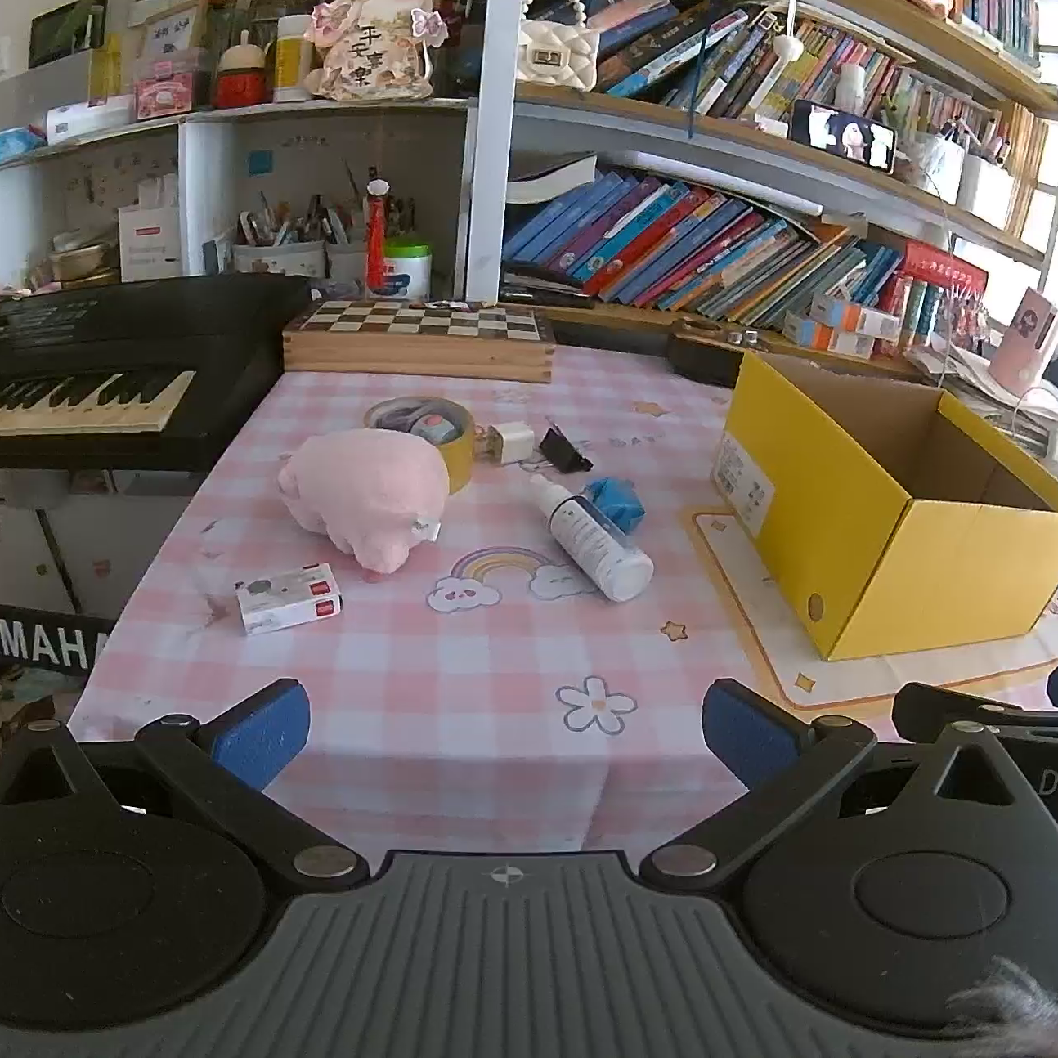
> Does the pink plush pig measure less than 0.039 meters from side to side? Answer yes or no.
no
